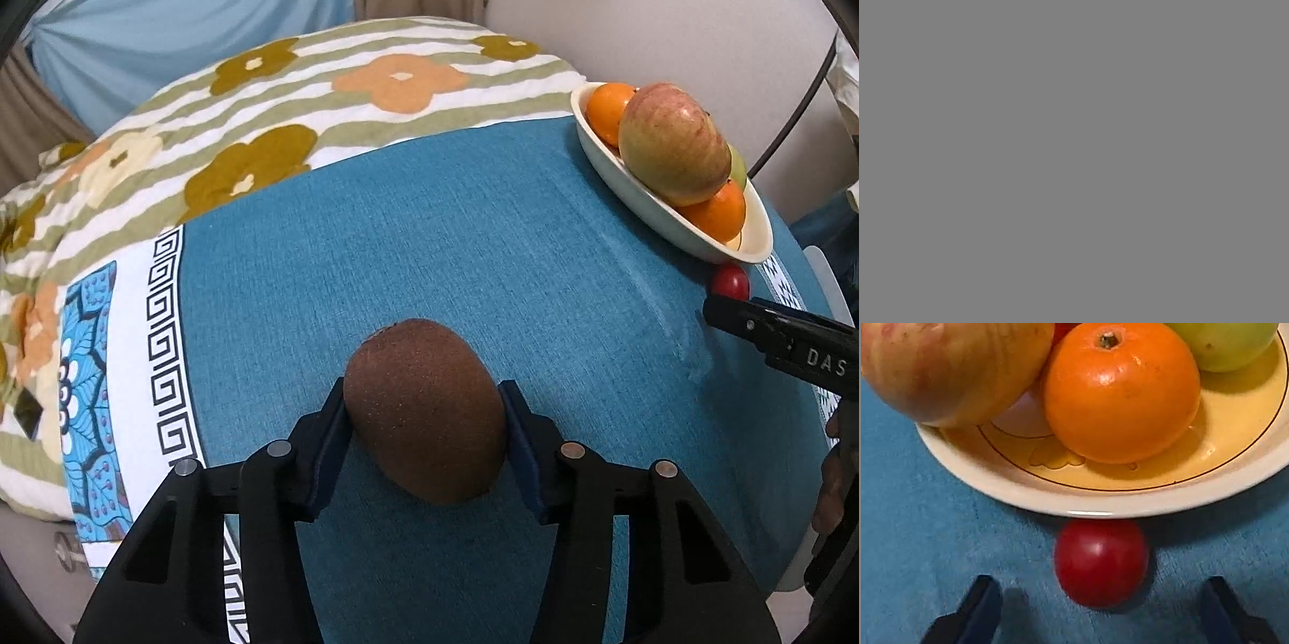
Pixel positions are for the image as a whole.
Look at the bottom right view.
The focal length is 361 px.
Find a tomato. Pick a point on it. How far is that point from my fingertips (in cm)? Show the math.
Where the fingertips would meet: pixel (1101, 591), depth ≈ 12.9 cm
Tomato: pixel (1101, 563), depth ≈ 10.8 cm
Ahead = object depth − fingertip depth = 10.8 − 12.9 = -2.1 cm
Right of the fingertips ≈ 0.0 cm
Down from the fingertips ≈ -1.5 cm
Distance = √(ahead² + right² + down²) = √((-2.1)² + 0.0² + (-1.5)²) = 2.6 cm
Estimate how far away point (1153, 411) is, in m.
0.111
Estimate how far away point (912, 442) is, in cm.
17.5
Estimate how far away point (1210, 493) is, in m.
0.100
